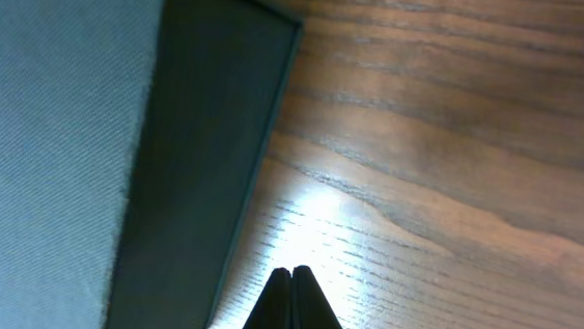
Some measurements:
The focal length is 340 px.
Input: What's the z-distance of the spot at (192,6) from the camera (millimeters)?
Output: Around 75 mm.
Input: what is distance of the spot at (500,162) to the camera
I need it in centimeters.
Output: Around 12 cm.
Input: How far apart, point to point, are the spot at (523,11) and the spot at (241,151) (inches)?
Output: Around 4 in.
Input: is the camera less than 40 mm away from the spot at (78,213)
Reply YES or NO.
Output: NO.
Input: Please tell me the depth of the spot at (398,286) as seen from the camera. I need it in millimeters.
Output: Around 149 mm.
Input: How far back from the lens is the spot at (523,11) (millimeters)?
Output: Around 114 mm.
